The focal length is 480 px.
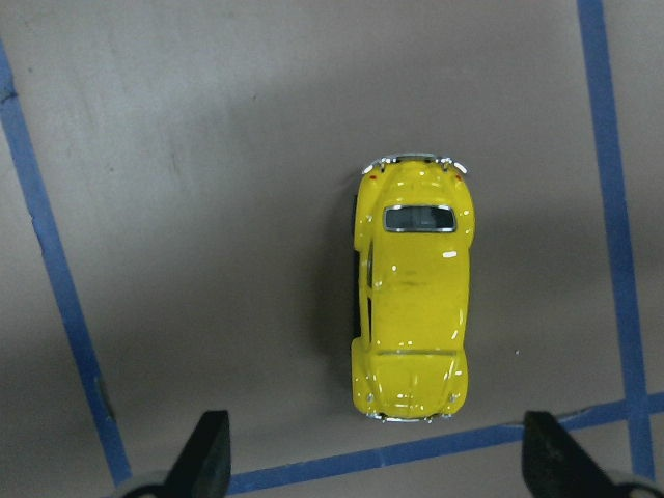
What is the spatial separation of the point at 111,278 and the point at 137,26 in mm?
107

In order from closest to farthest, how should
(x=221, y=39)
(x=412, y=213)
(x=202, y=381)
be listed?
(x=412, y=213) → (x=221, y=39) → (x=202, y=381)

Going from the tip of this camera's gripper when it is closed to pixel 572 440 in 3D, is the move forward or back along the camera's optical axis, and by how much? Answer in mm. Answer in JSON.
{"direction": "back", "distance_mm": 35}

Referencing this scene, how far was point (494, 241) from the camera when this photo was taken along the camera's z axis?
207mm

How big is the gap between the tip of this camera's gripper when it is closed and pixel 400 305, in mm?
42

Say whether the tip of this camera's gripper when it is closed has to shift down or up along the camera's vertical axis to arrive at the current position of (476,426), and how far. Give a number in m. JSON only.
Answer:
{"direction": "down", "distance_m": 0.024}

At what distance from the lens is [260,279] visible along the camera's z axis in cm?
21.2

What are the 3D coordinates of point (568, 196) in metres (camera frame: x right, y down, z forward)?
(0.098, -0.023, 0.202)

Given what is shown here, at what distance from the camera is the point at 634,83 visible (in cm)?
19.4

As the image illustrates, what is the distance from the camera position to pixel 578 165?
0.200 metres

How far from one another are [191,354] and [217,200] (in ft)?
0.233

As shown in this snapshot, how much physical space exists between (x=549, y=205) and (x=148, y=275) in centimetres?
17.6

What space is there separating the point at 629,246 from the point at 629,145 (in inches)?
1.67

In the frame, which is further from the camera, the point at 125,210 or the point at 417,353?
the point at 125,210

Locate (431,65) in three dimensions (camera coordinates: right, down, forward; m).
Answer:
(0.039, -0.075, 0.195)

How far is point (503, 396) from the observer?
8.63 inches

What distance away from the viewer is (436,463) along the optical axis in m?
0.226

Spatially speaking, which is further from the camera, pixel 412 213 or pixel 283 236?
pixel 283 236

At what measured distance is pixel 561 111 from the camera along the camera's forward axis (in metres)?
0.197

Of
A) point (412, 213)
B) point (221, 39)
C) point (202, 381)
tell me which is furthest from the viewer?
point (202, 381)

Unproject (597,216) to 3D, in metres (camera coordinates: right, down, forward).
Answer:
(0.111, -0.015, 0.204)

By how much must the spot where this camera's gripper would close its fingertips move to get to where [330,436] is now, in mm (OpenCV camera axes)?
(-14, 29, 64)

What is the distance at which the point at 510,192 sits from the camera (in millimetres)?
203

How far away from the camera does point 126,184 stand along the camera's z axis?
0.206 meters

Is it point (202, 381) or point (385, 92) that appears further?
point (202, 381)

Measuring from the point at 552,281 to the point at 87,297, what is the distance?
205mm
